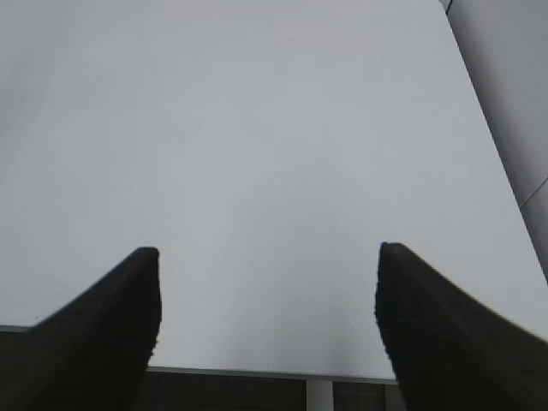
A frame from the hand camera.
> what's the real distance the spot at (x=496, y=124) to the spot at (x=423, y=198)
a. 16 inches
b. 8 inches
c. 4 inches
d. 2 inches
b.
> Which is farther out, the spot at (x=80, y=74) or the spot at (x=479, y=254)?
a. the spot at (x=80, y=74)
b. the spot at (x=479, y=254)
a.
> Let me know whether the spot at (x=86, y=368) is farther from the camera than 1 inch.
a. Yes
b. No
a.
> What distance separates the spot at (x=374, y=318) from the camera?
a. 14 inches
b. 27 inches
a.
> From the camera's point of view, which is nearer: the spot at (x=423, y=198) or the spot at (x=496, y=124)?
a. the spot at (x=496, y=124)
b. the spot at (x=423, y=198)
b.
> what depth is the spot at (x=450, y=265) at
a. 33 inches
b. 7 inches
c. 16 inches
d. 70 inches
c.
> Distance, the spot at (x=374, y=318) to the spot at (x=450, y=265)?
a. 7 inches
b. 4 inches
b.
